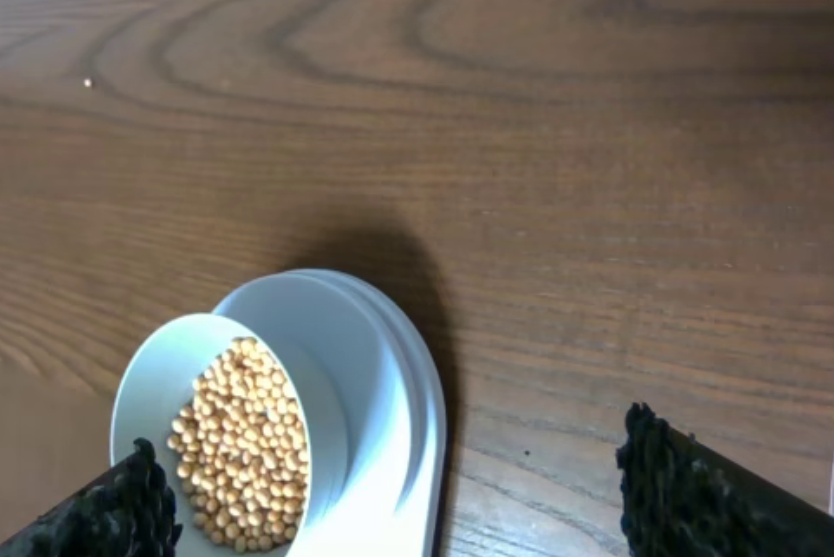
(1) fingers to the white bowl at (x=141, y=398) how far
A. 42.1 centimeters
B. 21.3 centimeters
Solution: B.
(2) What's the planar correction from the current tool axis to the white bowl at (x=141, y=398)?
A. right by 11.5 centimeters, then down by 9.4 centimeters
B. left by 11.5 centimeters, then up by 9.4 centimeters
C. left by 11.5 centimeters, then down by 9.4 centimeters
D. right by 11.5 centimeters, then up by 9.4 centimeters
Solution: C.
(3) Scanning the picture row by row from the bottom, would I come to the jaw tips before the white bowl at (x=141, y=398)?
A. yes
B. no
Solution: A.
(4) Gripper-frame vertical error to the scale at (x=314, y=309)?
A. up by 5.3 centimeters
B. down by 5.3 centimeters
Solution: B.
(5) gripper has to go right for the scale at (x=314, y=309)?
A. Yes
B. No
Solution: B.
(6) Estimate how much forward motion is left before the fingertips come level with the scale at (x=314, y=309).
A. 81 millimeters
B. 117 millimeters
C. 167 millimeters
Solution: C.
